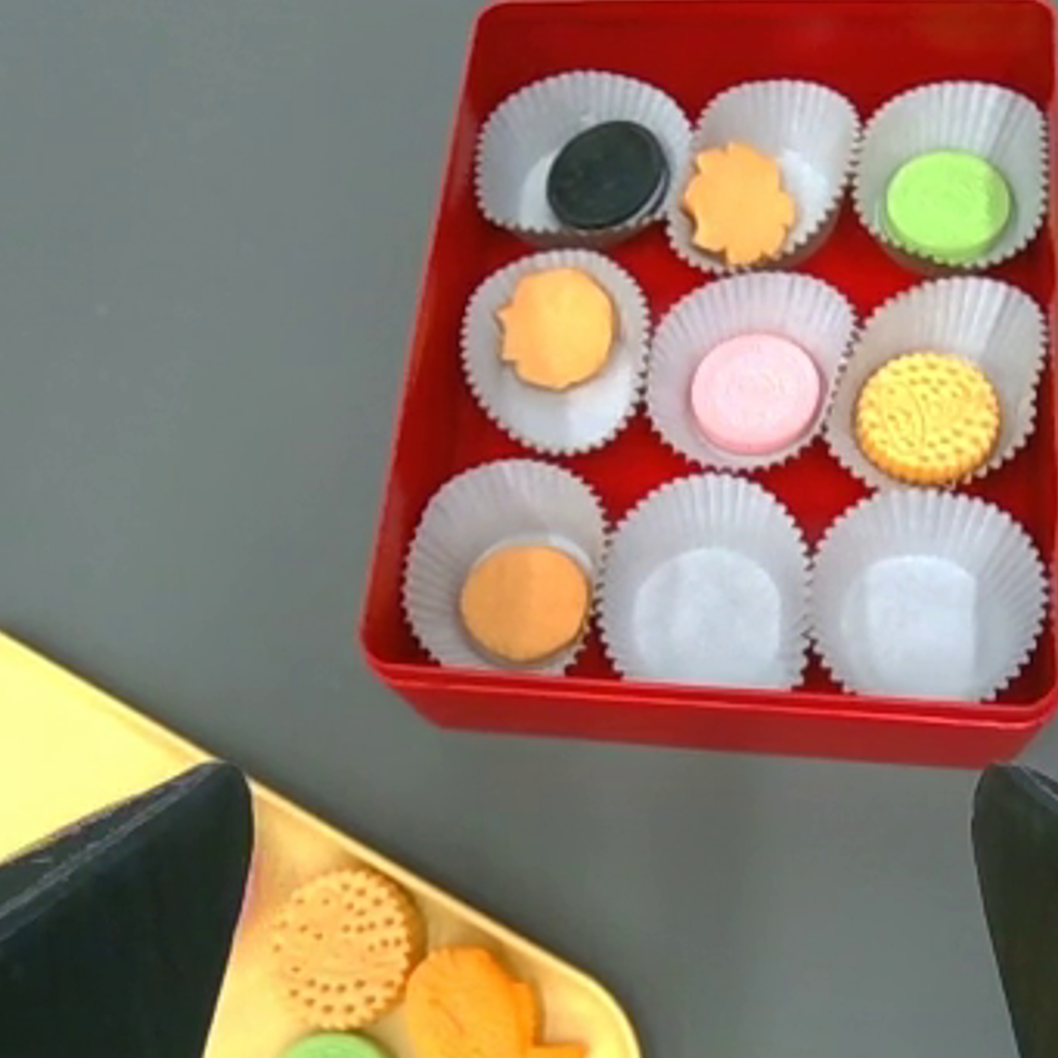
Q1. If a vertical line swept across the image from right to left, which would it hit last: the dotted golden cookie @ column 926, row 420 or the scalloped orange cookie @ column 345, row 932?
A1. The scalloped orange cookie

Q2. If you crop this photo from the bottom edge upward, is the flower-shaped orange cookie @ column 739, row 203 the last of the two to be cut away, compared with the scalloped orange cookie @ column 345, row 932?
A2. Yes

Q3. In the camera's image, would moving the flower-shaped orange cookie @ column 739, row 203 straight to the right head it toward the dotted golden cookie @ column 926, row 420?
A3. Yes

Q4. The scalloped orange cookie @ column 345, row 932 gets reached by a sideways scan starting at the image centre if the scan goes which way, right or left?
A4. Left

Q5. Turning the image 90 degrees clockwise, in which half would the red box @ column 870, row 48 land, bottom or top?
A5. Bottom

